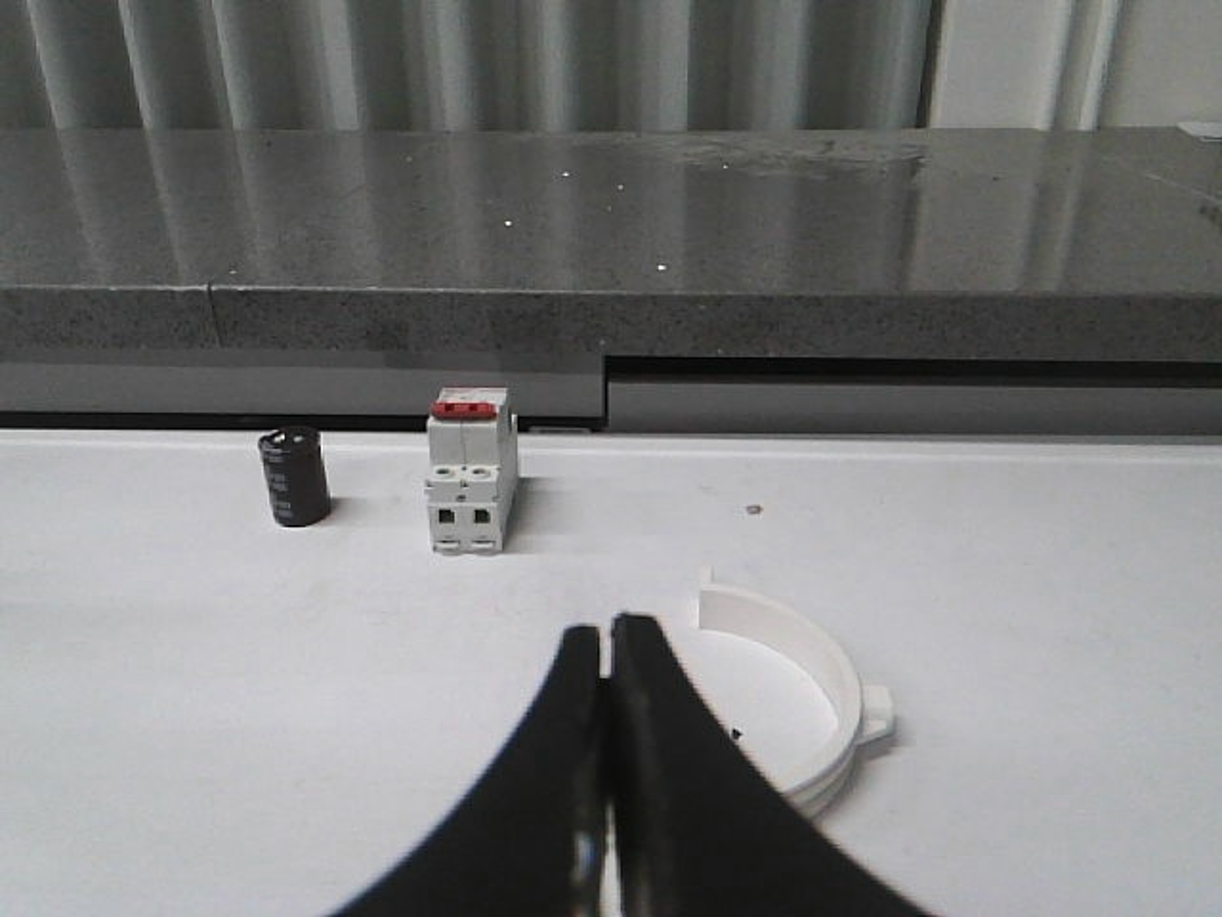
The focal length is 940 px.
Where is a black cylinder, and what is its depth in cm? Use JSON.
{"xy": [291, 449], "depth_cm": 47.8}
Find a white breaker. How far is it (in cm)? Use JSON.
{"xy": [472, 428], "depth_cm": 46.1}
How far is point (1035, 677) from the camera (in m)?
0.389
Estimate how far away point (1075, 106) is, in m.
1.013
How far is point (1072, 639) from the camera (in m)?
0.410
